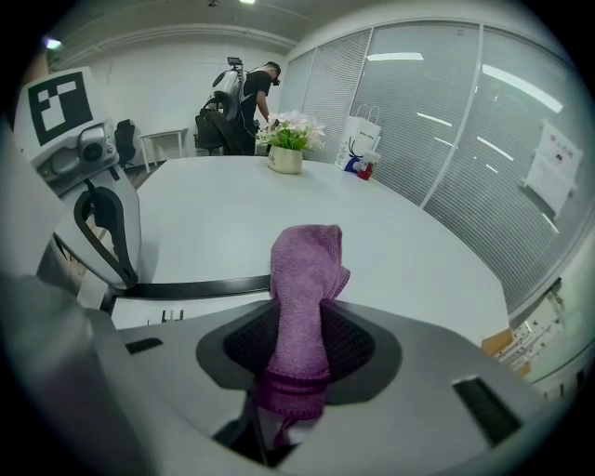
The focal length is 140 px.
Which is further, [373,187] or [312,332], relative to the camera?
[373,187]

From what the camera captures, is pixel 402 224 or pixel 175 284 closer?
pixel 175 284

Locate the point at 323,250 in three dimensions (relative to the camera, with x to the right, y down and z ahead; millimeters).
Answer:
(22, 15, 125)

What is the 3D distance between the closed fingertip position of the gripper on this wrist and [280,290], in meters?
0.012

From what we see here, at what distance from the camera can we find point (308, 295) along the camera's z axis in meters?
0.101

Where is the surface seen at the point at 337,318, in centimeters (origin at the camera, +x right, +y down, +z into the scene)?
(2.4, 5.4, 8.1)

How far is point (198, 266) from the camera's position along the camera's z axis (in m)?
0.131

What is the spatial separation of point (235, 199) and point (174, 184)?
181mm

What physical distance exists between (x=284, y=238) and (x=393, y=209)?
0.422 m

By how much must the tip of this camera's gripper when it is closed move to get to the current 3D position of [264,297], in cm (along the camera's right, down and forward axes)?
(-2.5, 0.4, 1.3)

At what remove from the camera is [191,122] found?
1979 mm

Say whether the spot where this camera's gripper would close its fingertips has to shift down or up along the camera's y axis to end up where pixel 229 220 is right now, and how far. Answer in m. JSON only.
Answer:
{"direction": "up", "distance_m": 0.073}

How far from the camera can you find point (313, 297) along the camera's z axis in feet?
0.330

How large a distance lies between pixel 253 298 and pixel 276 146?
44.2cm

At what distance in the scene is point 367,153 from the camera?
572 mm

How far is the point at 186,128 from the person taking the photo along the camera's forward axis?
2012 millimetres

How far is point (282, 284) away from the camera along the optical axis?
4.32 inches

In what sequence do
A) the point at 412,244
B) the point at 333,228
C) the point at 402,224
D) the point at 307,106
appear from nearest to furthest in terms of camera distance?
the point at 333,228 < the point at 412,244 < the point at 402,224 < the point at 307,106

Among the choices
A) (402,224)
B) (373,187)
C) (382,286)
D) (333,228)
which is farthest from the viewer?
(373,187)

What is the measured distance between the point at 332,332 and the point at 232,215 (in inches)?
8.12

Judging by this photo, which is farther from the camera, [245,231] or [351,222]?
[351,222]

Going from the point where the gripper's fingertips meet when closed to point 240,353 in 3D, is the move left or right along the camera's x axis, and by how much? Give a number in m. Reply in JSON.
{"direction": "left", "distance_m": 0.024}

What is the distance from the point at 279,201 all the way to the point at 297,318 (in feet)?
0.746

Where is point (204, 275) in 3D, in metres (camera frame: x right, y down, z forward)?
(-0.097, 0.042, 0.125)

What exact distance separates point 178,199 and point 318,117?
6.755 ft

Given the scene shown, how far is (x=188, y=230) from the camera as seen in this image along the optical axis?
166mm

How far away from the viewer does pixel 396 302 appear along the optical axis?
14.5 centimetres
